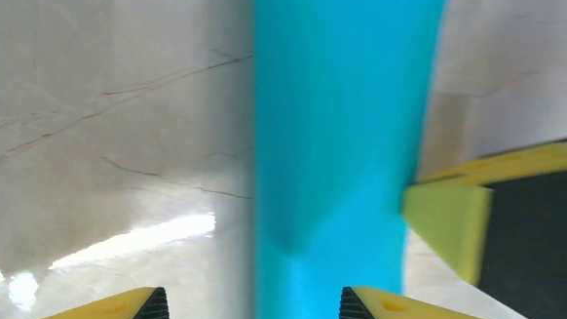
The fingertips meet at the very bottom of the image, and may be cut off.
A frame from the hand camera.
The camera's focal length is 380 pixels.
Q: Looking at the image, how far left or right of the fingertips is the paper at pixel 333,121?
A: 2.8 cm to the right
Q: How far does the TCP still need to travel forward to reach the level of the paper at pixel 333,121?
A: 5.6 cm
Q: Give the up/down error between the gripper's forward axis and the paper at pixel 333,121, measured in the wrist camera view.
A: 2.7 cm up
